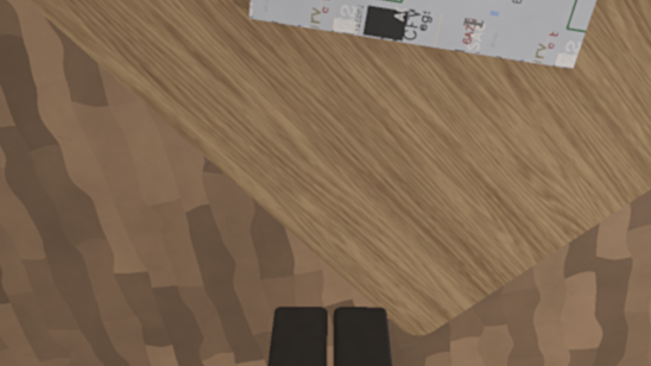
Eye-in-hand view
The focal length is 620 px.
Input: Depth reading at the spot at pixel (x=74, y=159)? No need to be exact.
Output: 18 inches
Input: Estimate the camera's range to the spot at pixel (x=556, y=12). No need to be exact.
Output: 14 inches
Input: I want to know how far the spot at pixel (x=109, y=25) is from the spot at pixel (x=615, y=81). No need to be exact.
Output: 13 inches
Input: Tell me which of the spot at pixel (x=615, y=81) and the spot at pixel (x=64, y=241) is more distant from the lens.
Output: the spot at pixel (x=64, y=241)
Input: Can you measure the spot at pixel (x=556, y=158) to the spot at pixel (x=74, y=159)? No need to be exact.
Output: 14 inches
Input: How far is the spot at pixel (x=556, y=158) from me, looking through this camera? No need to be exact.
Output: 17 inches
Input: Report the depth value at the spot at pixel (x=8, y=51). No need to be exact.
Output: 16 inches
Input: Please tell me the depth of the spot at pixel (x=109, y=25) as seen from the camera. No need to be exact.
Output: 16 inches
